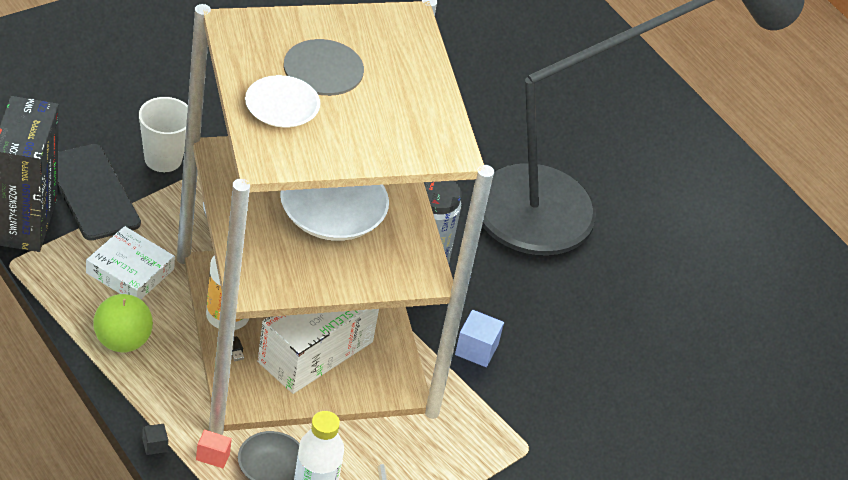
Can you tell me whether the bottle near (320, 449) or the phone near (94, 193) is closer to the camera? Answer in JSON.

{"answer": "bottle"}

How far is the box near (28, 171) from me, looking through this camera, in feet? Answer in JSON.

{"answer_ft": 8.1}

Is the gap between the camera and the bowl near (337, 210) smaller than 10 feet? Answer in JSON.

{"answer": true}

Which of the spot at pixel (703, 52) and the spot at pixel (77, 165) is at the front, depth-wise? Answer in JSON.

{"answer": "spot at pixel (77, 165)"}

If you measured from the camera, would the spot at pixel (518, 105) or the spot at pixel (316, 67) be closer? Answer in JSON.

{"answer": "spot at pixel (316, 67)"}

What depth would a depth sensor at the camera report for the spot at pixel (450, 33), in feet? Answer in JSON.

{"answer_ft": 9.7}

